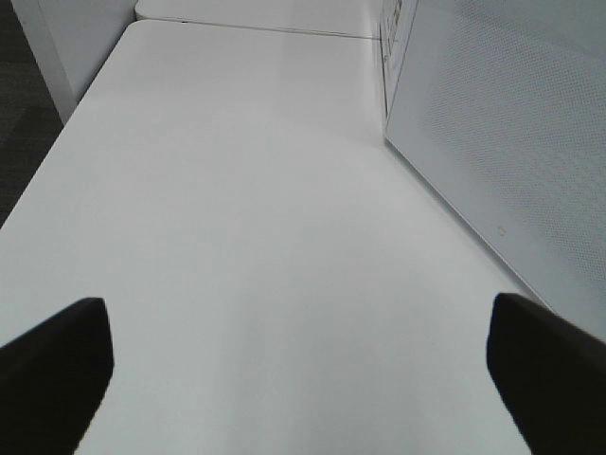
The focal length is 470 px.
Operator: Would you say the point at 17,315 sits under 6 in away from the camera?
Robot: no
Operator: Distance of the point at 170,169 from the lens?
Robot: 19.4 in
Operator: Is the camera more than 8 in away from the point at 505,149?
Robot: yes
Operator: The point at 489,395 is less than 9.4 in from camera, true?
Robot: no
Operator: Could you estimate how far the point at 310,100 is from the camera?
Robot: 23.0 in
